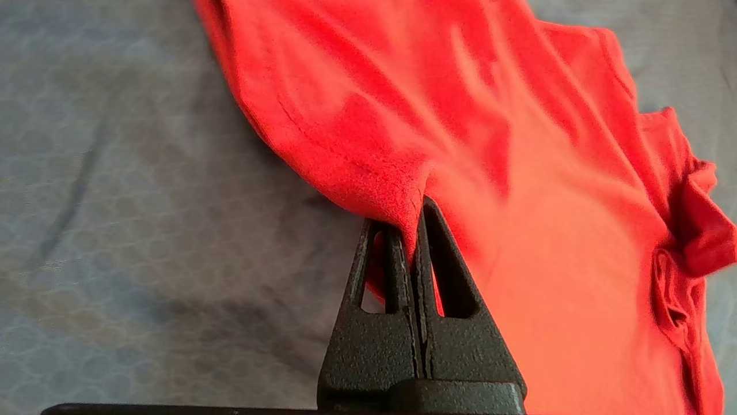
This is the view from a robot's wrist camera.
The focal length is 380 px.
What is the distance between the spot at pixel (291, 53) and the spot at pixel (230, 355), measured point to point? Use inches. 4.2 in.
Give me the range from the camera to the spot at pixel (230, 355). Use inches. 4.9 in.
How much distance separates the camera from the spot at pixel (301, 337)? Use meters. 0.136 m.
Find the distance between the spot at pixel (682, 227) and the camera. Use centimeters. 33.4 cm.
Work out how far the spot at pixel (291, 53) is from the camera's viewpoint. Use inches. 5.4 in.
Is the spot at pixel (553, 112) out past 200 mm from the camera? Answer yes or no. Yes.
